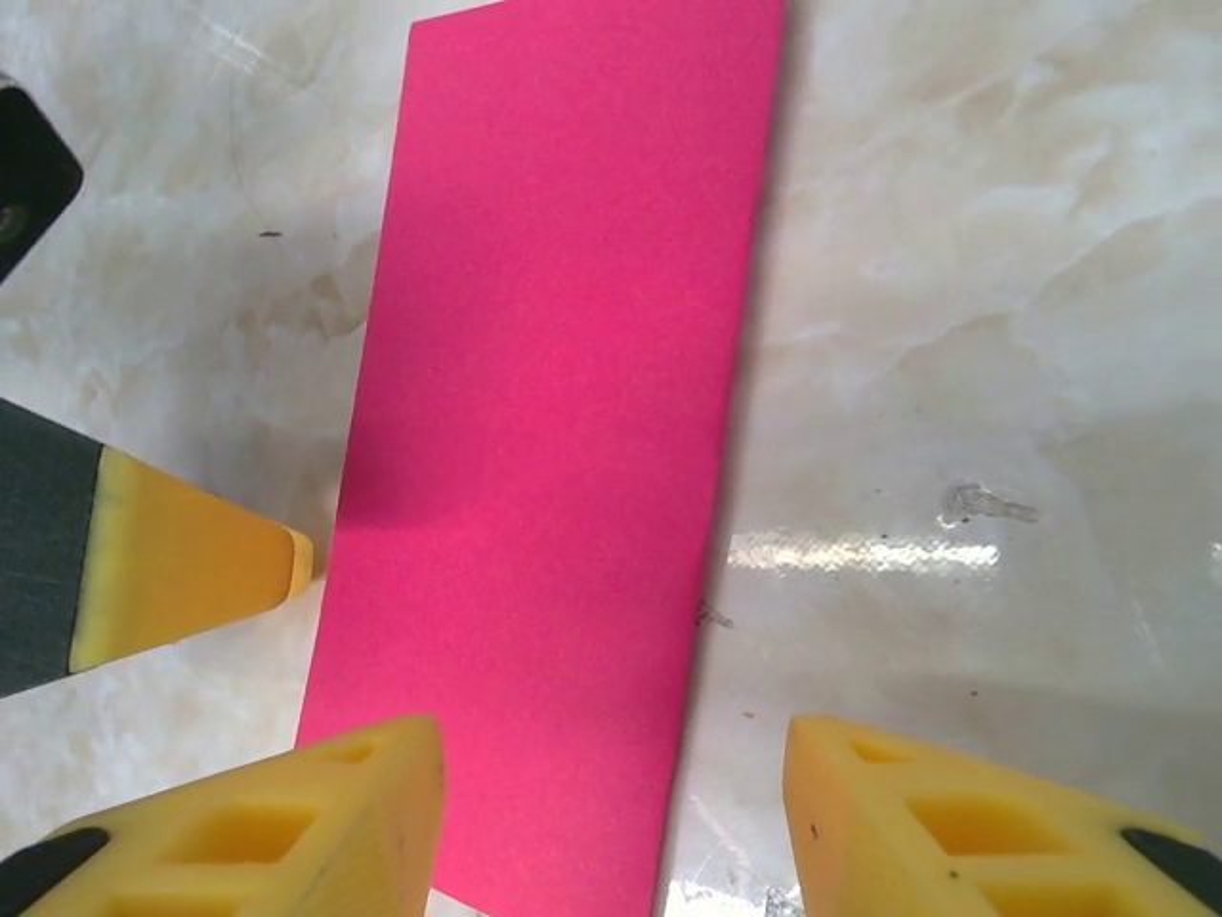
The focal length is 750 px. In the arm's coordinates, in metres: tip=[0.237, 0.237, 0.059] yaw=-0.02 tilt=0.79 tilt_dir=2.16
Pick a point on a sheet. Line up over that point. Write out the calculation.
Sheet: pixel (556, 423)
Going straight down, the gripper lands at: (753, 701)
Offset right in the image ≈ -0.040 m
Offset up in the image ≈ 0.055 m
Image right, in the arm's axes = (cos(yaw), sin(yaw)) = (cos(-0.02), sin(-0.02)) = (1.000, -0.020)
Image up, in the arm's axes = (-sin(yaw), cos(yaw)) = (0.020, 1.000)
Move = offset right × image right + offset up × image up = -0.040 × (1.000, -0.020) + 0.055 × (0.020, 1.000) = (-0.039, 0.056) m
New position = tip + move = (0.237, 0.237) + (-0.039, 0.056) = (0.198, 0.293) m
Length of the move = √((-0.039)² + 0.056²) = 0.068 m
Already lined up (within 0.02 m)? 0.068 ≥ 0.02, so no
